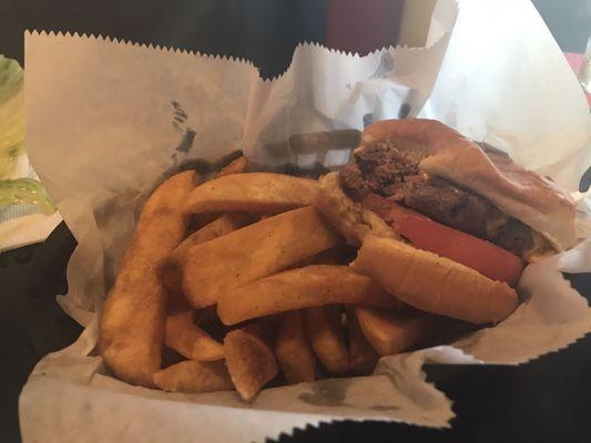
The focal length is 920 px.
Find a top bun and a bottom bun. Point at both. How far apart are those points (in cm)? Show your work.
Top bun: pixel (483, 174), depth ≈ 41.1 cm
Bottom bun: pixel (435, 281), depth ≈ 38.2 cm
Gap across the image ≈ 5.3 cm
Depth gap = 41.1 - 38.2 = 2.9 cm
Distance = √(gap across the image² + depth gap²) = √(5.3² + 2.9²) = 6.0 cm
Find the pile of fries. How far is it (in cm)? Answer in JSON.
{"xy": [245, 290], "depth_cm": 38.7}
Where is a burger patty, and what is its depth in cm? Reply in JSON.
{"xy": [430, 195], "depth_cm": 41.4}
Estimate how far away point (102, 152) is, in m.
0.46
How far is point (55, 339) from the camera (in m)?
0.41
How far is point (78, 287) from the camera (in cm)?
43.4
